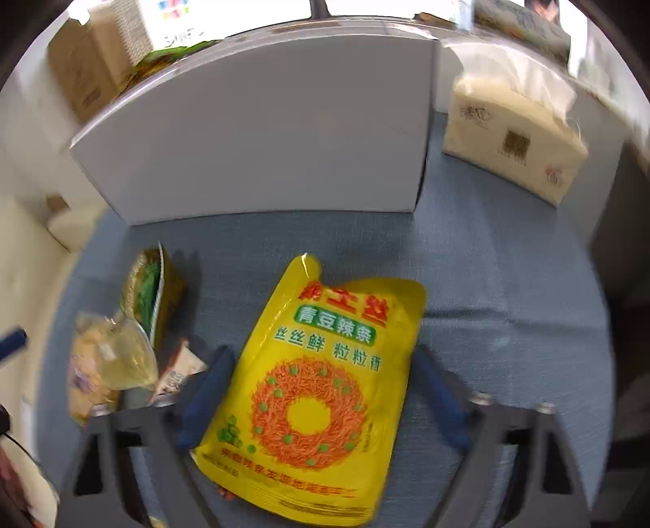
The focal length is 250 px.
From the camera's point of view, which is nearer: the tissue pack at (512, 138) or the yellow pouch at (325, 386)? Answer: The yellow pouch
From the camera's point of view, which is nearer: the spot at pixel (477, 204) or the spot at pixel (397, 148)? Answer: The spot at pixel (397, 148)
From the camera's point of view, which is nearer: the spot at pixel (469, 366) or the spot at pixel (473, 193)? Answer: The spot at pixel (469, 366)
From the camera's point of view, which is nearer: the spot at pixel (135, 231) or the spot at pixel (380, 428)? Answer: The spot at pixel (380, 428)
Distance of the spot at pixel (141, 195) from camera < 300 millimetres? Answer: Yes
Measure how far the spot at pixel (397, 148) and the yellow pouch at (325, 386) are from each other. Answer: About 124 millimetres
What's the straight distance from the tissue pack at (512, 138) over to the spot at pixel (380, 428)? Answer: About 232 millimetres
